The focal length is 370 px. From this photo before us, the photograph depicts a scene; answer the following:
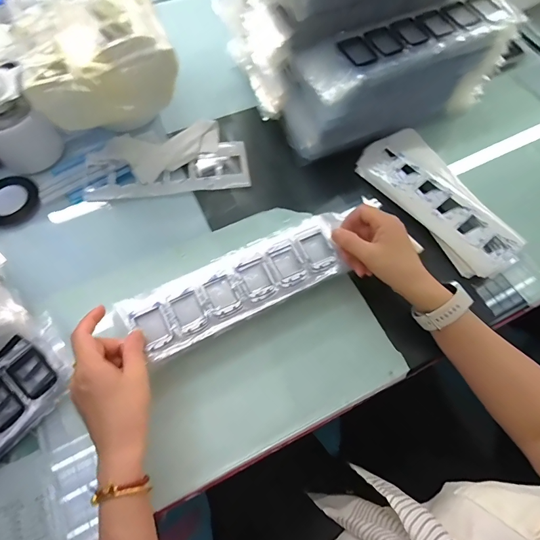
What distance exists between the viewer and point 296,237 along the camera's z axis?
17.60 inches

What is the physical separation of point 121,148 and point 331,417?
45.8 centimetres

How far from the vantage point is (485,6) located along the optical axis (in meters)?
0.496

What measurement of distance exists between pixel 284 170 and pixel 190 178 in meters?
0.194

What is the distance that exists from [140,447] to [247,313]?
0.163 m

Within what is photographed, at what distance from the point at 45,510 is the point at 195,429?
0.530 ft

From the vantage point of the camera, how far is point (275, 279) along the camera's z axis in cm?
42.6

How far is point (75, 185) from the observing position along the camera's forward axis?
1.735 ft

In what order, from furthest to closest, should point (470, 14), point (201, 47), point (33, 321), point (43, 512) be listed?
point (201, 47) → point (470, 14) → point (33, 321) → point (43, 512)

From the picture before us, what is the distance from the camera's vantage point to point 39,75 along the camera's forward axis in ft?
1.279

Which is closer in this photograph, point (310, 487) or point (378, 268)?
point (378, 268)

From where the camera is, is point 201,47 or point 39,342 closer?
point 39,342

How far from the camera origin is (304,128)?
1.692ft

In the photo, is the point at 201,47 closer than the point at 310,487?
No

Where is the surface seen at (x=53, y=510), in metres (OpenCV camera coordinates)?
(-0.215, 0.239, 0.374)

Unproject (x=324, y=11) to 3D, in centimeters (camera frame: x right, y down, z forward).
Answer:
(6.7, -31.8, 44.8)

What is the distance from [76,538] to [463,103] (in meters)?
0.760

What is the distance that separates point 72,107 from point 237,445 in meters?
0.435

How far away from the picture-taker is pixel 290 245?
17.44 inches

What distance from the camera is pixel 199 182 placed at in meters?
0.531

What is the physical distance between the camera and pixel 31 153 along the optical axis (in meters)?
0.521

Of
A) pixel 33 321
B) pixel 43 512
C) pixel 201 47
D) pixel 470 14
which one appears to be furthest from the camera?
pixel 201 47

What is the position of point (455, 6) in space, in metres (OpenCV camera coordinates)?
(0.249, -0.355, 0.491)
